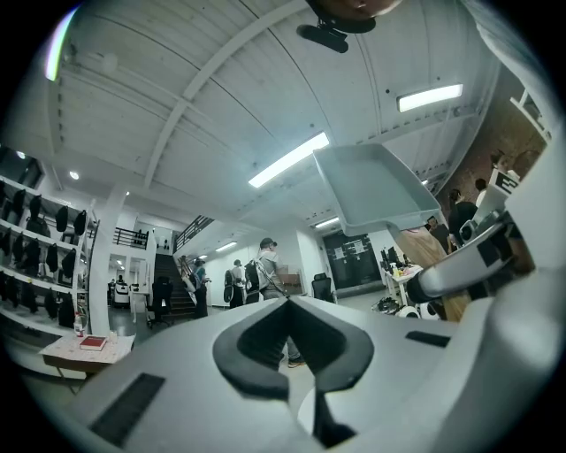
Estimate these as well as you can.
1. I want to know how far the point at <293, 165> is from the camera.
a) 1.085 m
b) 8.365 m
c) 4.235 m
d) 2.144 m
d) 2.144 m
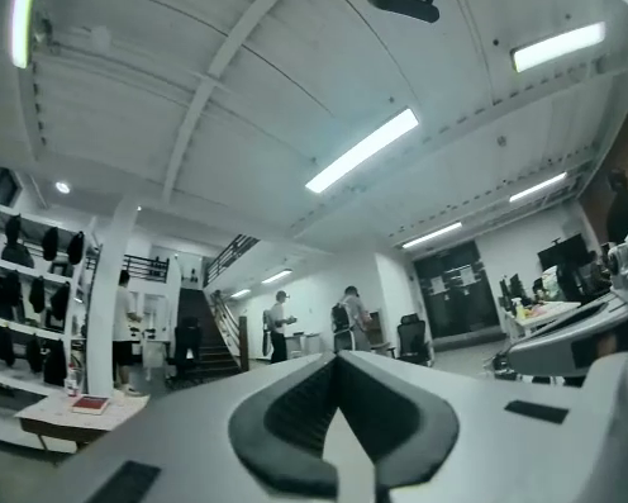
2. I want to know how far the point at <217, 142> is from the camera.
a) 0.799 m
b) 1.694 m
b) 1.694 m
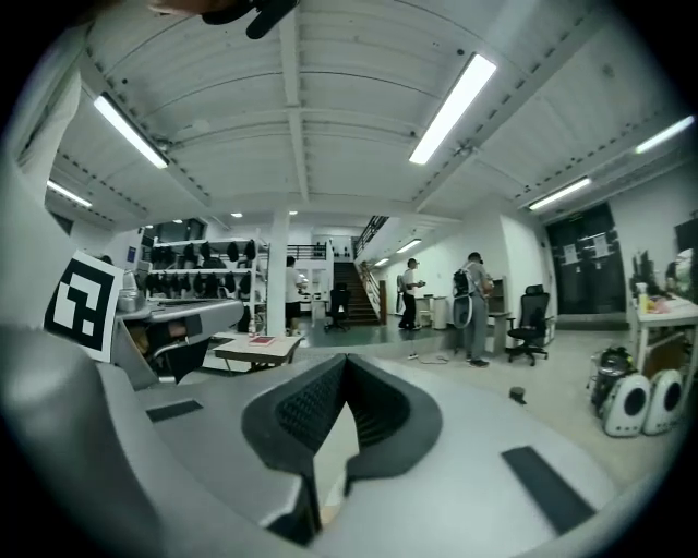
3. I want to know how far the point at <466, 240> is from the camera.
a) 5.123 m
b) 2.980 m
b) 2.980 m
